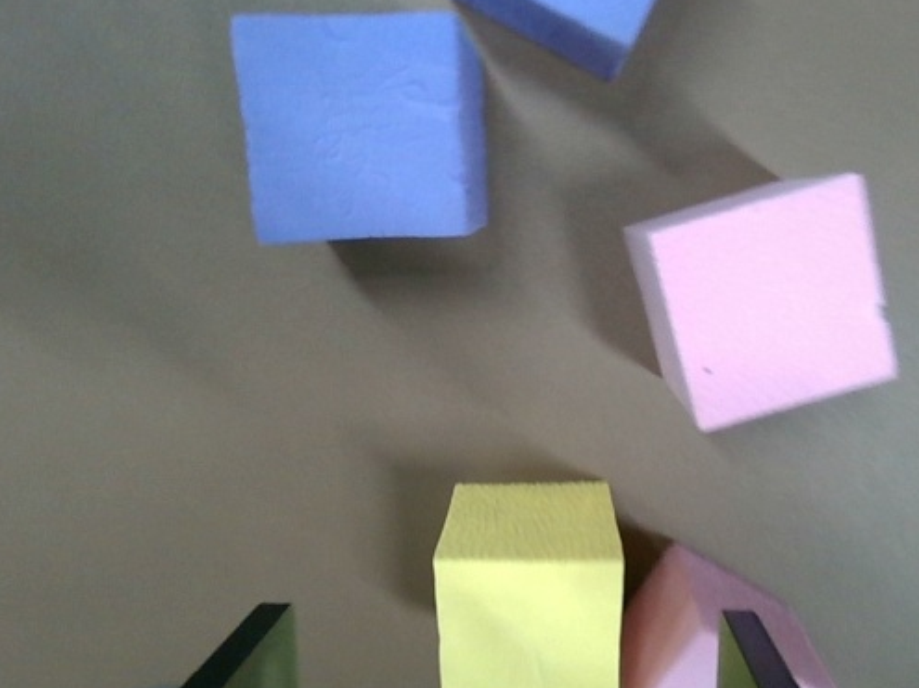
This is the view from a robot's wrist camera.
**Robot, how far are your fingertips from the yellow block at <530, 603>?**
The yellow block at <530, 603> is located 64mm from the end effector's fingertips.

